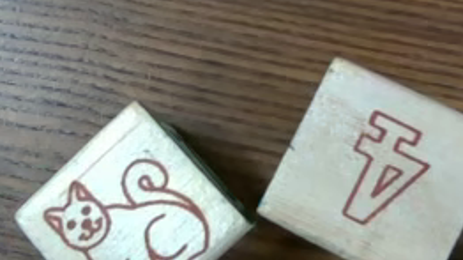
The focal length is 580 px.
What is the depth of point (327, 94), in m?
0.095
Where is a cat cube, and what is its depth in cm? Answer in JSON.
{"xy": [135, 230], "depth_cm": 9.7}
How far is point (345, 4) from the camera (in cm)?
12.6
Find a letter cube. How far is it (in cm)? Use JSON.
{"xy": [382, 175], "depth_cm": 9.2}
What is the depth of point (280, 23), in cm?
12.7
